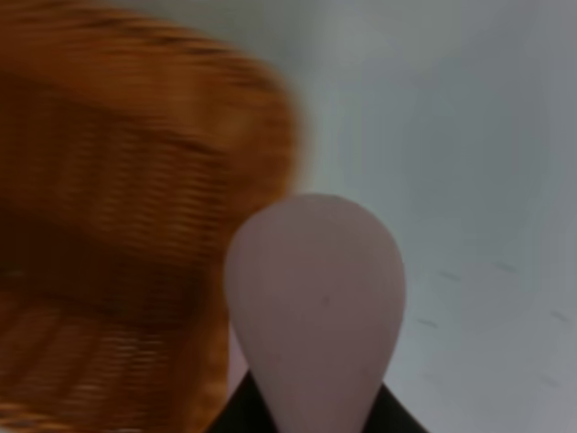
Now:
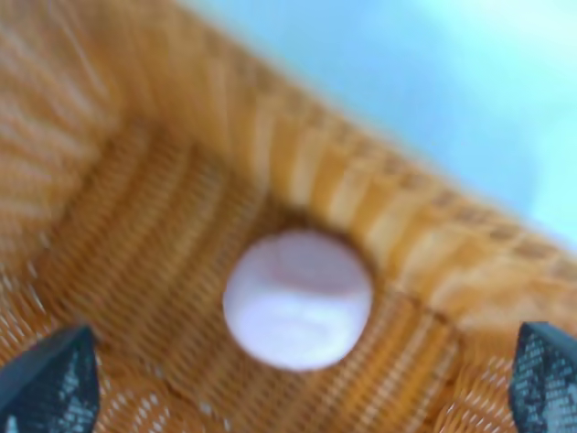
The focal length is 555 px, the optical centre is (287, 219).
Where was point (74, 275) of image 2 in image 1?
out of view
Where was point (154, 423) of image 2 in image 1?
out of view
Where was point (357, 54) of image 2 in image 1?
out of view
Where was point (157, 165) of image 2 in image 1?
out of view
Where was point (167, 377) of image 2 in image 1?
out of view
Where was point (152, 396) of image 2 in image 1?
out of view
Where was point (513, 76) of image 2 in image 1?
out of view
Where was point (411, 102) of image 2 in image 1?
out of view
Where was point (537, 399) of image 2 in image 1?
on the gripper
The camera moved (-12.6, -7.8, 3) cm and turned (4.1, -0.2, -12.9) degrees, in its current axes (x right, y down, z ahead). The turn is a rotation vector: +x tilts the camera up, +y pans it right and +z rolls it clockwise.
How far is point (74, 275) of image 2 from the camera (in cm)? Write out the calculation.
Match in image 1: out of view, so can't triangulate
Depth by eye ≈ 28.0 cm
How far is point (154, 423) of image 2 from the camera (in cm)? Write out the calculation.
Match in image 1: out of view, so can't triangulate
Depth by eye ≈ 26.6 cm
